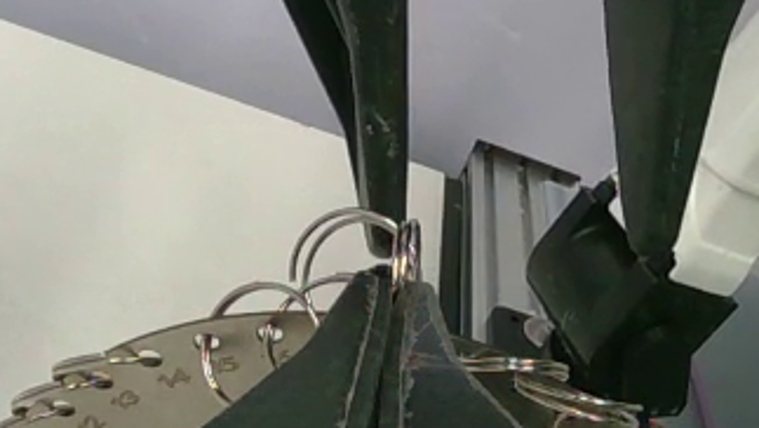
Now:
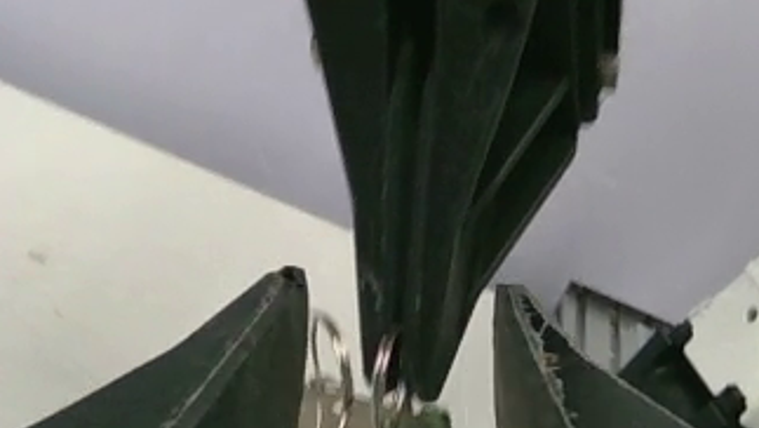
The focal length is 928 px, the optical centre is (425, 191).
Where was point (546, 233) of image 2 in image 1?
[449, 92]
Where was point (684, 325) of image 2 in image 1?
[607, 182]
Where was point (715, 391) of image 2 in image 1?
[641, 251]
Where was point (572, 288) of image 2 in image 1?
[478, 146]
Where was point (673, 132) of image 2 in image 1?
out of view
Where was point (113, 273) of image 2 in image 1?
out of view
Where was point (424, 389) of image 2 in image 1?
moved
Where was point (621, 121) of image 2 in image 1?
out of view
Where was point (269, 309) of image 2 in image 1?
on the gripper
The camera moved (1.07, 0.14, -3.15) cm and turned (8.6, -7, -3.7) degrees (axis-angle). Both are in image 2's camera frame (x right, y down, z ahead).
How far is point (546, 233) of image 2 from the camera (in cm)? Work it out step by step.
Same point in image 1: (449, 92)
Lens distortion: small
Corrected for the turn = (449, 92) rotated by (-8.6, 7, 3.7) degrees = (565, 237)
Parallax in x = 565 - 546 = 19 px
Pixels from centre = 565 - 425 = 140 px
Depth = (focal length · move right - pixels from centre · move ahead) / parallax = (928 · 1.07 - 140 · (-3.15)) / 19 = (992.96 - (-441)) / 19 = 1433.96 / 19 = 75.5 cm
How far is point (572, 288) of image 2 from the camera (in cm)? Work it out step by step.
Same point in image 1: (478, 146)
Lens distortion: small
Corrected for the turn = (478, 146) rotated by (-8.6, 7, 3.7) degrees = (592, 293)
Parallax in x = 592 - 572 = 20 px
Pixels from centre = 592 - 425 = 167 px
Depth = (focal length · move right - pixels from centre · move ahead) / parallax = (928 · 1.07 - 167 · (-3.15)) / 20 = (992.96 - (-526.05)) / 20 = 1519.01 / 20 = 76.0 cm
